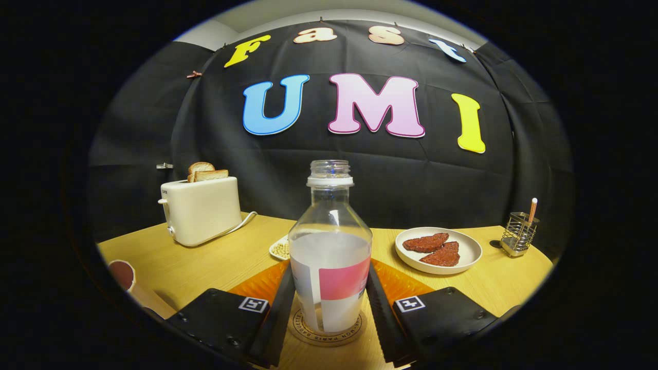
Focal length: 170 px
Distance (the white plate @ (465,259), the cream toaster @ (201,209)) ... 56.9 cm.
Euclidean the orange mat @ (398,282)–pixel (331,200) ... 8.1 cm.
pixel (309,231) z-depth ... 9.9 cm.
shallower of the cream toaster @ (201,209) and the orange mat @ (398,282) ... The orange mat.
real distance pixel (230,209) to pixel (431,269) ... 47.2 cm.
sensor-to-white plate @ (465,259) distance ... 22.8 cm.
